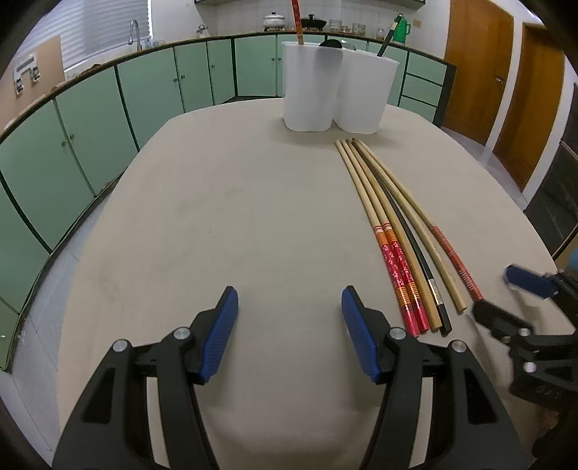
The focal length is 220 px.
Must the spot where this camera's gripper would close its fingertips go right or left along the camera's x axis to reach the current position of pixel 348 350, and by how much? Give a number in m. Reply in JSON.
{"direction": "right", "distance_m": 0.032}

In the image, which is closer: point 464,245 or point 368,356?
point 368,356

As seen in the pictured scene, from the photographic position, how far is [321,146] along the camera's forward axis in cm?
24.8

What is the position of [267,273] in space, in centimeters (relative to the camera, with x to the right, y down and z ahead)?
(-1.5, 2.3, 13.9)

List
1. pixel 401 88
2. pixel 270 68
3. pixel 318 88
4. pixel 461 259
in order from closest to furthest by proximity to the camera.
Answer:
pixel 461 259 < pixel 318 88 < pixel 401 88 < pixel 270 68

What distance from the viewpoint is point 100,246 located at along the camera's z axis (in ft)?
0.491

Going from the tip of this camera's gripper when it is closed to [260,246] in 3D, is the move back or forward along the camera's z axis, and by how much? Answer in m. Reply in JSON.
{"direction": "forward", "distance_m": 0.023}

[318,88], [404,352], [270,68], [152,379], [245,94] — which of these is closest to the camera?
[404,352]

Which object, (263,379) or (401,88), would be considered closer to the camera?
(263,379)

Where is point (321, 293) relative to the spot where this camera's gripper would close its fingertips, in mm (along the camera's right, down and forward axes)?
(19, -1, 0)

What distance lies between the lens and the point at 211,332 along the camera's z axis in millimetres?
80

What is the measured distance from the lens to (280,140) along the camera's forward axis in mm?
257

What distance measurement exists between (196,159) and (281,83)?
2.166m

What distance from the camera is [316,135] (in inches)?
10.58

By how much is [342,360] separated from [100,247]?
21.6 centimetres

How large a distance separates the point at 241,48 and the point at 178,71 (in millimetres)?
881

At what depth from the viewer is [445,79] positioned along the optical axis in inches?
48.61

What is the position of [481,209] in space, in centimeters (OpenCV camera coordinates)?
(22.3, -3.1, 18.7)

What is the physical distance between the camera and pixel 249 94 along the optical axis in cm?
203.3

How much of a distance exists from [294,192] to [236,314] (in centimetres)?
11.4

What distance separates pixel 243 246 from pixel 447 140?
40.8cm

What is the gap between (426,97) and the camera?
1455 millimetres

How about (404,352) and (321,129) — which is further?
(321,129)

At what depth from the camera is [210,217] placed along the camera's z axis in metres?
0.171

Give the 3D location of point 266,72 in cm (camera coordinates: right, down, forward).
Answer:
(-24.3, -164.6, 178.9)

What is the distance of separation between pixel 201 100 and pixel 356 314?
2.058 meters

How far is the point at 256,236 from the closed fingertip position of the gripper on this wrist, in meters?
0.051
